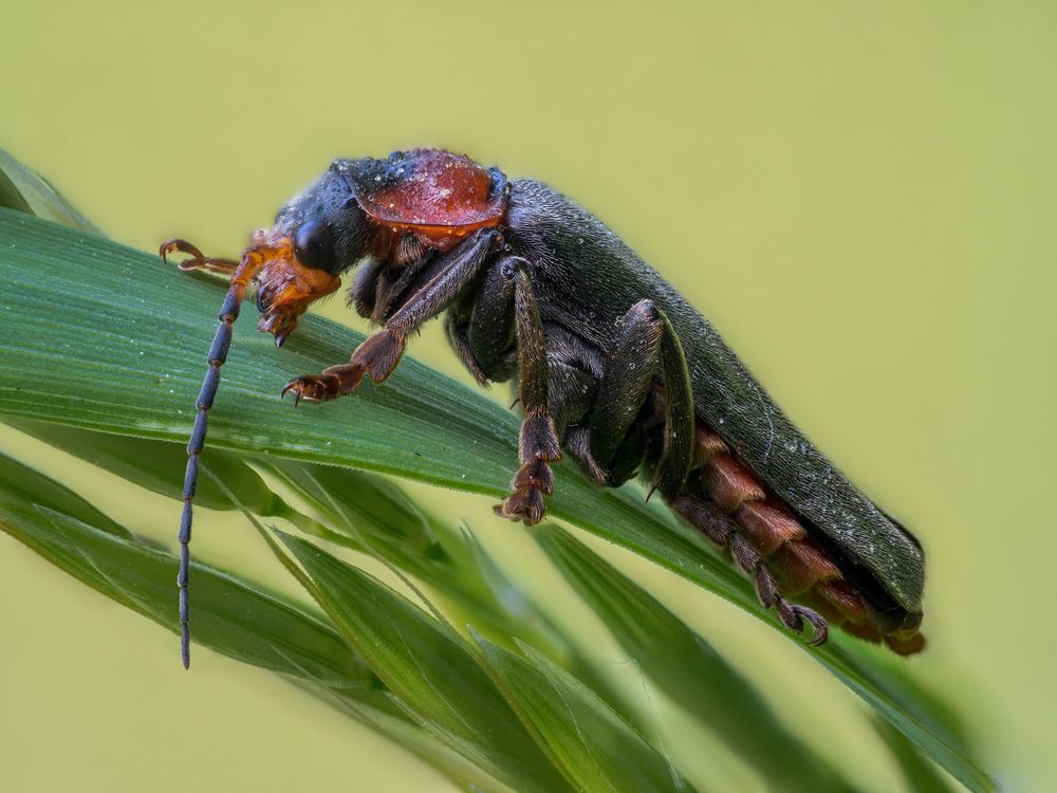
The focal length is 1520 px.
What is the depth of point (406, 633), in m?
0.02
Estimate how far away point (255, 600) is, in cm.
2.0
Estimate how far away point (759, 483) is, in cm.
2.6
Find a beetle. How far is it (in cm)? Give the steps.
Location: (573, 371)
Endpoints: (282, 207), (922, 577)
Size in the image = √((922 − 282)² + (577 − 207)²) = 739 px
Real size ≈ 1.2 cm
Depth = focal length × real size ÷ size in the image = 1520 × 1.2 ÷ 739 = 2.5 cm
